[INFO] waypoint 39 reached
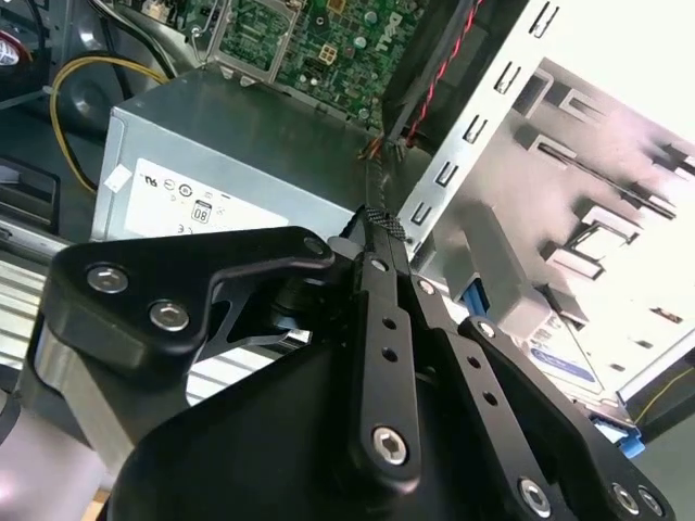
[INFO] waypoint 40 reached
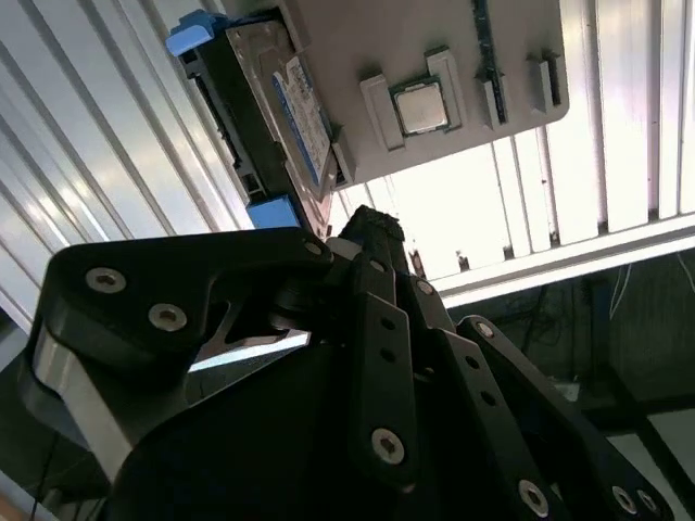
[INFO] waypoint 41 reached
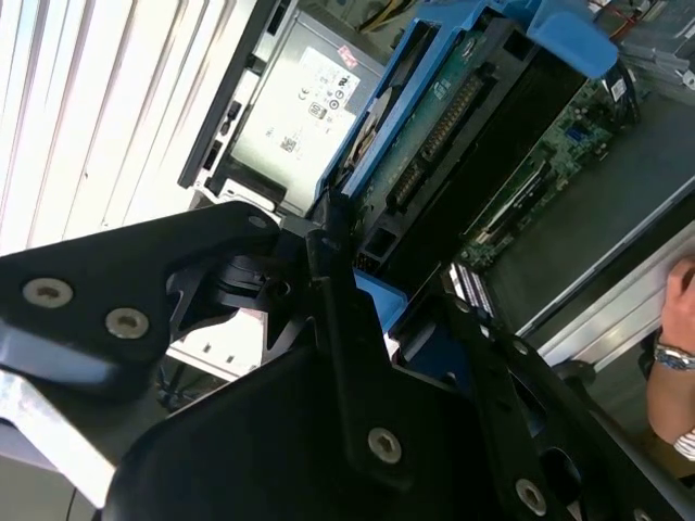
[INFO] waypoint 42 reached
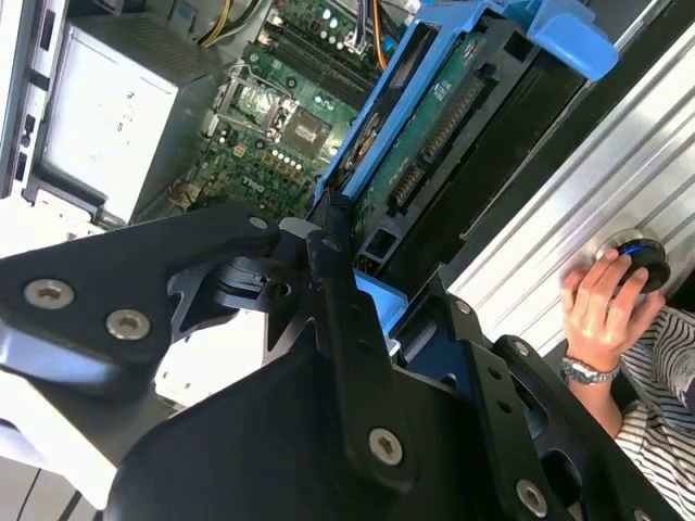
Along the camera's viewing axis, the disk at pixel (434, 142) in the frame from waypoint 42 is 12.1 centimetres out.
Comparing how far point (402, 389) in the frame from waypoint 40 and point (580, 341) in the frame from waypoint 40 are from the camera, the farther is point (580, 341) in the frame from waypoint 40.
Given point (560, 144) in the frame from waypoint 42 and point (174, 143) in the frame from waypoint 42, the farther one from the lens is point (174, 143) in the frame from waypoint 42.
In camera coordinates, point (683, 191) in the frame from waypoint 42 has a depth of 48.1 centimetres.
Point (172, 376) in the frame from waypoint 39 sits 7.2 centimetres from the camera.
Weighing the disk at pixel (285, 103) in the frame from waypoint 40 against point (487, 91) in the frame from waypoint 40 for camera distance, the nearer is the disk at pixel (285, 103) in the frame from waypoint 40.
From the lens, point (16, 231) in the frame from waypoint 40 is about 39.1 centimetres away.
